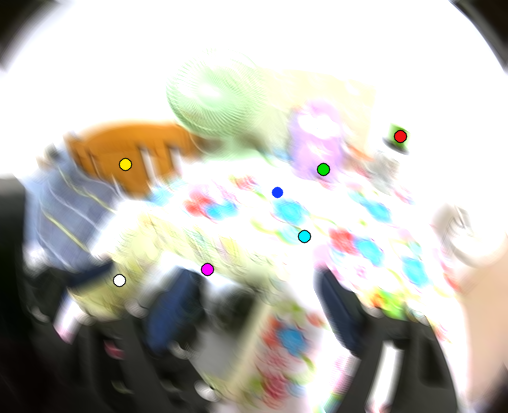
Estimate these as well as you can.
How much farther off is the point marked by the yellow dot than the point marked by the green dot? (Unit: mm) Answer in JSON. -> {"result_mm": 286}
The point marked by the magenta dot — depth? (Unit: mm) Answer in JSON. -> {"result_mm": 258}
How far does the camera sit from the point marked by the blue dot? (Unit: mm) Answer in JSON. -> {"result_mm": 441}
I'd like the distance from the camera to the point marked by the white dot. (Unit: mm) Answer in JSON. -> {"result_mm": 200}
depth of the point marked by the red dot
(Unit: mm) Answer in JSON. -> {"result_mm": 354}
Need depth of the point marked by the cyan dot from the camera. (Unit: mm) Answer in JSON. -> {"result_mm": 336}
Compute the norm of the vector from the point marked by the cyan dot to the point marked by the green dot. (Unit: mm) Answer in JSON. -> {"result_mm": 223}
